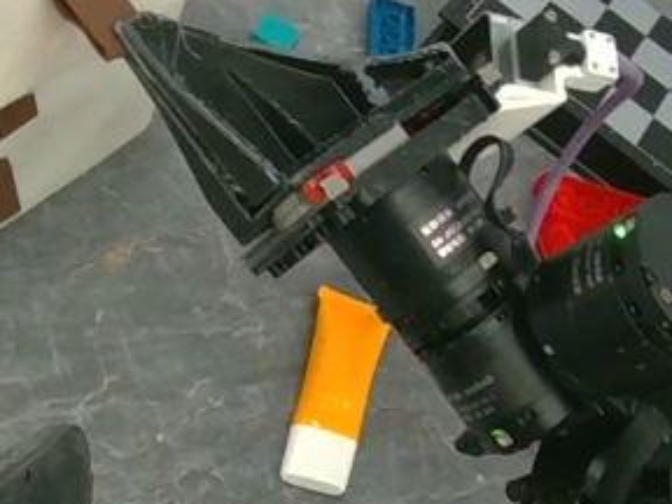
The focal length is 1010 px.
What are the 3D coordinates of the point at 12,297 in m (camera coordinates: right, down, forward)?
(-0.161, 0.024, 0.514)

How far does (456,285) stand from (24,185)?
0.26m

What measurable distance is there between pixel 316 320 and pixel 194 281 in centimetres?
7.0

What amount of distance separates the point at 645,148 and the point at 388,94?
35.4cm

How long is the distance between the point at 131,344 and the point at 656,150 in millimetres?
375

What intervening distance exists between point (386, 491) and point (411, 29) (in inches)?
12.94

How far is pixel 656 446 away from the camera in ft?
1.13

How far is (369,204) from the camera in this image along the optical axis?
0.34 metres

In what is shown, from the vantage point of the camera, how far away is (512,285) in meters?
0.36

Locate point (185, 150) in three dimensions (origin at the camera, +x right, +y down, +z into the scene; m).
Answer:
(-0.053, -0.035, 0.366)

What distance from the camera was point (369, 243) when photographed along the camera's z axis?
0.36 meters

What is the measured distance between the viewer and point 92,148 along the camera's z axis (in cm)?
53.9

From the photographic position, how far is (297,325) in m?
0.56

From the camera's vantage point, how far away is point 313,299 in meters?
0.57

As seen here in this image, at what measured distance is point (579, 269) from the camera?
32.5cm

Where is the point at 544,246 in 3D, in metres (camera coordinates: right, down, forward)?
(0.134, -0.003, 0.638)

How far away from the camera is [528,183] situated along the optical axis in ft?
2.21

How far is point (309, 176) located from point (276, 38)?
319 millimetres
